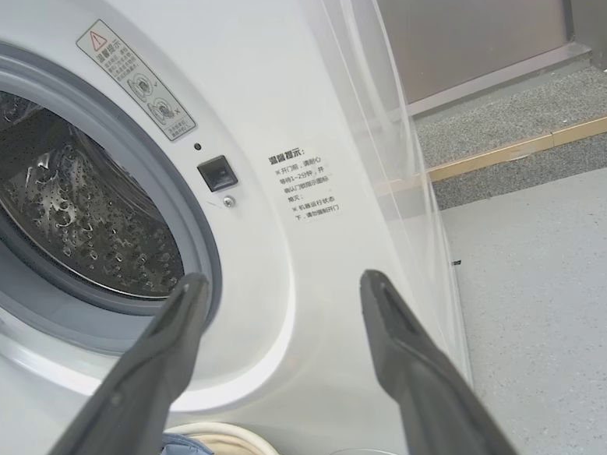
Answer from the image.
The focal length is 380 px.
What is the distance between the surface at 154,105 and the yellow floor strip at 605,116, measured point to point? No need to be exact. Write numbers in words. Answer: ninety centimetres
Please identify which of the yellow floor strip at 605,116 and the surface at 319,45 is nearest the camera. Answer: the surface at 319,45
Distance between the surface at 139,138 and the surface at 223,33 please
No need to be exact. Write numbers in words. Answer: ten centimetres
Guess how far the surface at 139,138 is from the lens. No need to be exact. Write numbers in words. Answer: twenty-six centimetres
